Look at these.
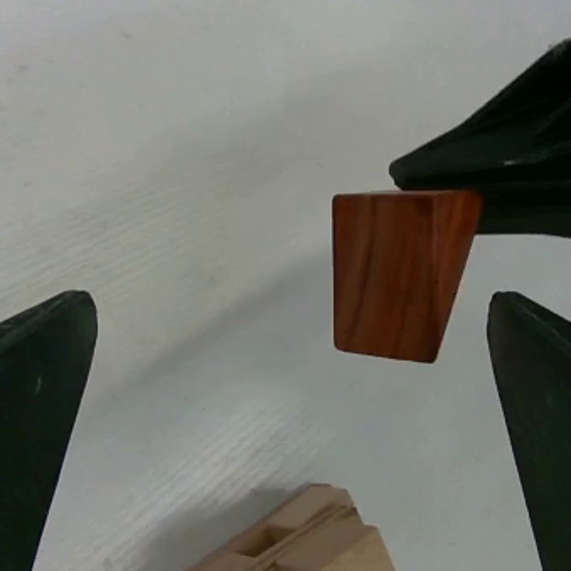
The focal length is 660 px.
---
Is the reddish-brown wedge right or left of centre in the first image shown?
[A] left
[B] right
B
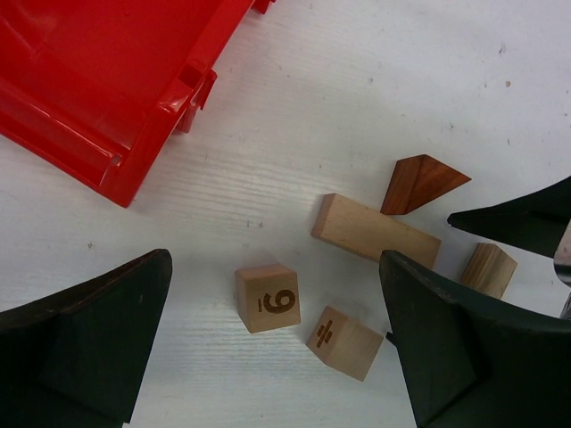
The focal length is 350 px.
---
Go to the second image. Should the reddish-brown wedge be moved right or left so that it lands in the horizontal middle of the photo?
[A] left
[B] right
A
